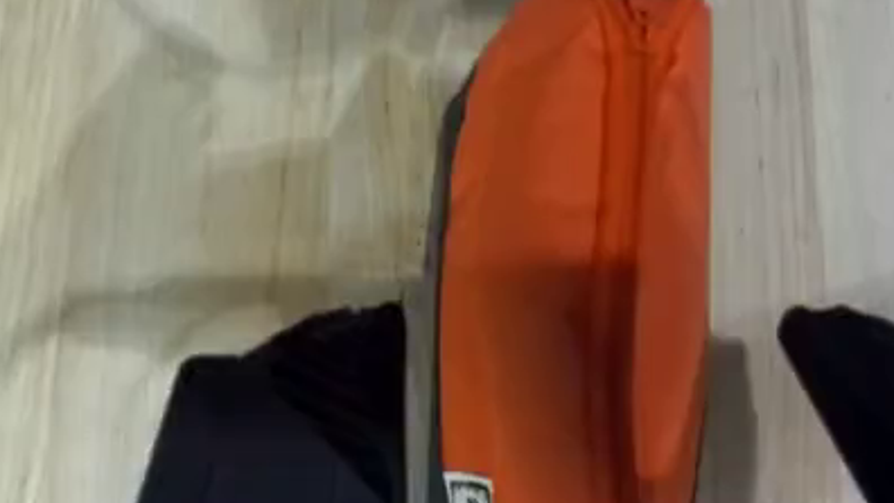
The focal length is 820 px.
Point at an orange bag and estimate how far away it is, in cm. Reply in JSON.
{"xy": [574, 256], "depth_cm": 20.8}
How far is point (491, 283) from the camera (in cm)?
22.9
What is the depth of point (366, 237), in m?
0.296
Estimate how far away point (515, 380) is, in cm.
21.7
